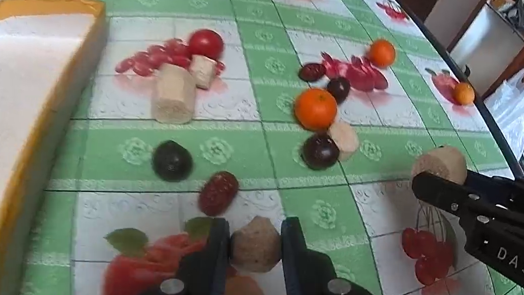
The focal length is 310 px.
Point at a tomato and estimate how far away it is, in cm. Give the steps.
Location: (206, 44)
Opposite edges: (188, 39), (223, 47)
Apparent span = sqrt((223 - 188)^2 + (47 - 39)^2) = 36 px
True span ≈ 3.1 cm
Depth = focal length * true span / apparent span = 310 * 3.1 / 36 = 26.7 cm
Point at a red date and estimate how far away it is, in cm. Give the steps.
Location: (220, 190)
Opposite edges: (204, 213), (232, 173)
Apparent span = sqrt((232 - 204)^2 + (213 - 173)^2) = 49 px
True span ≈ 2.9 cm
Depth = focal length * true span / apparent span = 310 * 2.9 / 49 = 18.3 cm
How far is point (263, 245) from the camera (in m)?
0.12
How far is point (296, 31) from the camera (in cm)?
34.0
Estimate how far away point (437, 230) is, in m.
0.22
